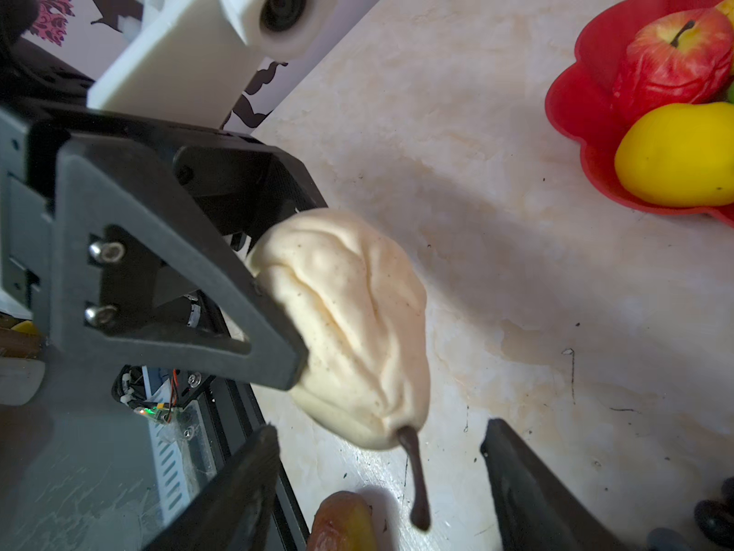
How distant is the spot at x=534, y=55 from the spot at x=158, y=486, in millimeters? 601 mm
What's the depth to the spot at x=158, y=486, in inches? 13.3 in
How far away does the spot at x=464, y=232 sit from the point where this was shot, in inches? 11.7 in
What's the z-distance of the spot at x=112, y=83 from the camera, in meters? 0.103 m
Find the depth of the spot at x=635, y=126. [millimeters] 196 mm
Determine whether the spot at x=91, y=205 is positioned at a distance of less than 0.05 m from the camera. no
